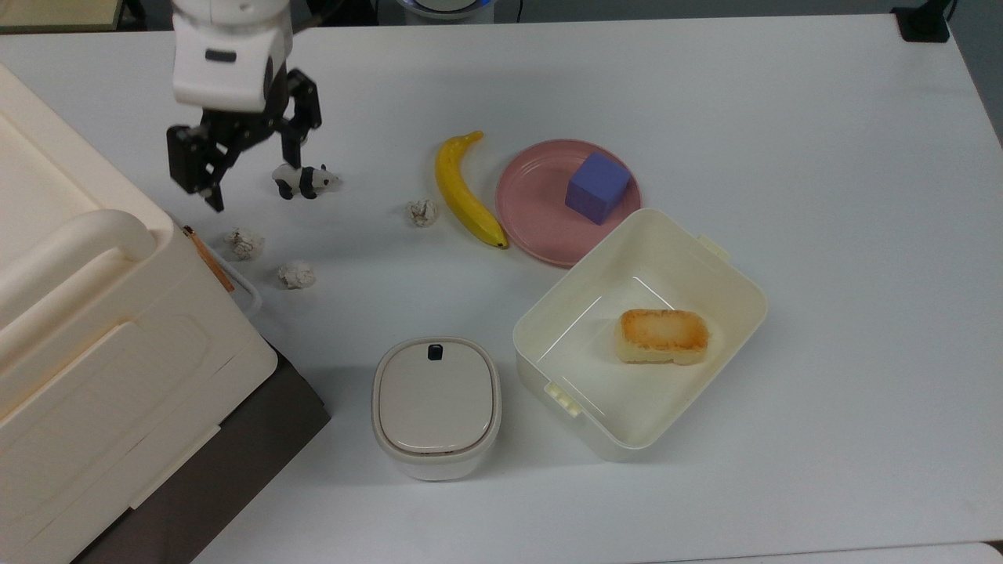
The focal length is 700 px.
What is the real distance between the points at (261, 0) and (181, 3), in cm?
5.6
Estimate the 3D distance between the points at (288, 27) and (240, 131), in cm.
11.5
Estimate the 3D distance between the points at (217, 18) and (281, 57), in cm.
6.0
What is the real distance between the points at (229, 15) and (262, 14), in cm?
2.3
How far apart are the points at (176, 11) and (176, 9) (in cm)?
0.1
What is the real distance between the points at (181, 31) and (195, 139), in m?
0.112
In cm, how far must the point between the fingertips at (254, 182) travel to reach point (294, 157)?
4.7
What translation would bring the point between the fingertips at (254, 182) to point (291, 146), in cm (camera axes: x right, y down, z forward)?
3.9, -3.6, -0.4
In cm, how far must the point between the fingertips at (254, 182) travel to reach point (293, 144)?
5.7
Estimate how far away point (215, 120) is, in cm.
59.4
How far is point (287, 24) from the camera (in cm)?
54.6
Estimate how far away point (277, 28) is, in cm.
53.3
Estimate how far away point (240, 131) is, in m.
0.620
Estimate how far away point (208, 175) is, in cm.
63.6
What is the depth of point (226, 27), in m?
0.508
